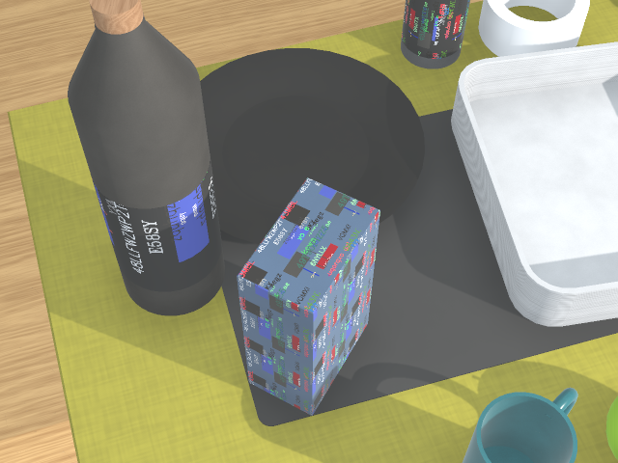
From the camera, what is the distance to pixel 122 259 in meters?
0.75

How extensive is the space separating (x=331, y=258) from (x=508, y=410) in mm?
172

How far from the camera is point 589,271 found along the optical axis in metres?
0.82

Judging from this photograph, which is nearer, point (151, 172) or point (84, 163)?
point (151, 172)

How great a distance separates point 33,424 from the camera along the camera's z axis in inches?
67.49

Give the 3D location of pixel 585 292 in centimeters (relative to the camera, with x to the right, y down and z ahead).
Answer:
(21.9, 4.9, 74.8)

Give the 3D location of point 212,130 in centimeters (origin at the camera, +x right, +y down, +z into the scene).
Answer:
(-9.2, -9.6, 90.1)

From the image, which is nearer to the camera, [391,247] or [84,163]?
[391,247]

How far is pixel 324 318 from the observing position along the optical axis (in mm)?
644

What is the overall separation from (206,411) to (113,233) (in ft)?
0.52

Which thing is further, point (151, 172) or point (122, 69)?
point (151, 172)

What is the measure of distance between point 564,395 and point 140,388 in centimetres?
33.0

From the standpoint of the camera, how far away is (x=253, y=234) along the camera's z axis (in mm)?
823

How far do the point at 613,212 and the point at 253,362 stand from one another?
1.193 feet

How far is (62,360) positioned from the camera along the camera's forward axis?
774mm

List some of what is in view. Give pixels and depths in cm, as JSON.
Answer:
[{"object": "mug", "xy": [525, 430], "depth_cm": 69.6}, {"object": "box", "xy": [308, 293], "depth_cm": 61.7}]

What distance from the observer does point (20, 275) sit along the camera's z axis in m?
1.89

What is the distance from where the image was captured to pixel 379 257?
2.722 ft
